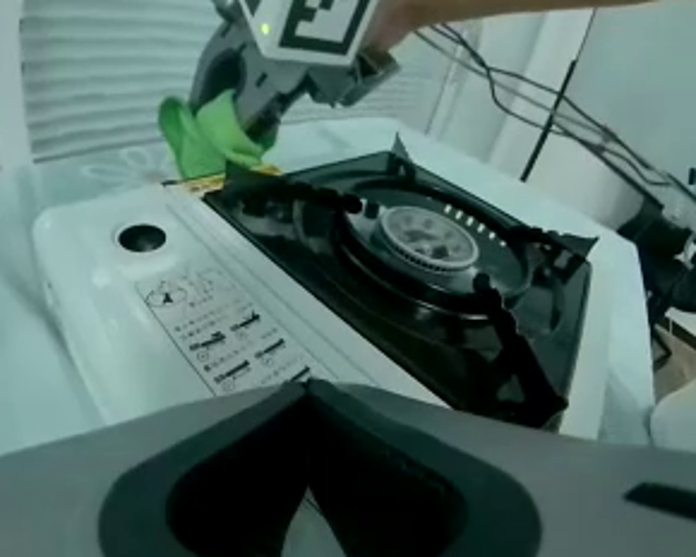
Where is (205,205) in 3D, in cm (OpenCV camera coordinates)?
(-8.1, -4.0, 19.1)

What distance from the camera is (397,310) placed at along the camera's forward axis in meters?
0.175

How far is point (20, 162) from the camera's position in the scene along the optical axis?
0.275 meters

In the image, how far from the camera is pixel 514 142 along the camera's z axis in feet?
6.065

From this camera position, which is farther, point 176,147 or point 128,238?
point 176,147

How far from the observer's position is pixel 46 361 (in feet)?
0.542

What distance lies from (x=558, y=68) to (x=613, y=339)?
1.761 meters

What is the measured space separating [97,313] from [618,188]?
7.118ft

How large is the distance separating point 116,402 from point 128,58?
1.343ft

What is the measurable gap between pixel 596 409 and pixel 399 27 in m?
0.258

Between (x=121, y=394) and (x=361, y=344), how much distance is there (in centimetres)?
9.2

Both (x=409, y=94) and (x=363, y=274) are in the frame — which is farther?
(x=409, y=94)

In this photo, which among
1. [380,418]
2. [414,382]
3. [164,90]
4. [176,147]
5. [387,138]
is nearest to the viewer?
[380,418]

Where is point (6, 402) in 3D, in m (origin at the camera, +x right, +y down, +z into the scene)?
(-0.173, 0.075, 0.141)

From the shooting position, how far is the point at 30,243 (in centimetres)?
21.7

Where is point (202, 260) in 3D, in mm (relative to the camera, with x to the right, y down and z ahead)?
(-66, -7, 157)

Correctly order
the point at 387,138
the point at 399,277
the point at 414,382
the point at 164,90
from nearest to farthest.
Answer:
the point at 414,382, the point at 399,277, the point at 164,90, the point at 387,138

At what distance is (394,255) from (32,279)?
0.245m

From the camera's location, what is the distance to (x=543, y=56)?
1538 millimetres

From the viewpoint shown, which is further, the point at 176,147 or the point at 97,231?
the point at 176,147

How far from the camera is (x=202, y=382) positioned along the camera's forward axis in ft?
0.374

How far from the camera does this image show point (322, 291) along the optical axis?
16.9 cm

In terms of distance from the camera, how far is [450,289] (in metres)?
0.186
